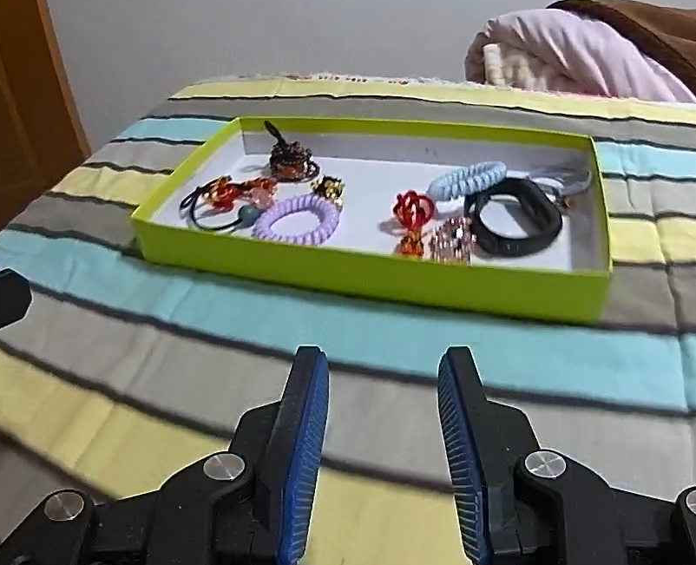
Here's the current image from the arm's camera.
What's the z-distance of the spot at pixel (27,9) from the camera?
It's about 0.830 m away.
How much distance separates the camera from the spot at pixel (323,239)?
Approximately 0.328 m.
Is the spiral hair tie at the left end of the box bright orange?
No, it's light purple.
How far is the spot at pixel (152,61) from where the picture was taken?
Roughly 1.291 m from the viewpoint.
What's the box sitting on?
A striped cloth.
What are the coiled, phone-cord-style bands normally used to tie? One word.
Hair
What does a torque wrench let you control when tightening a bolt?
How much torque is applied.
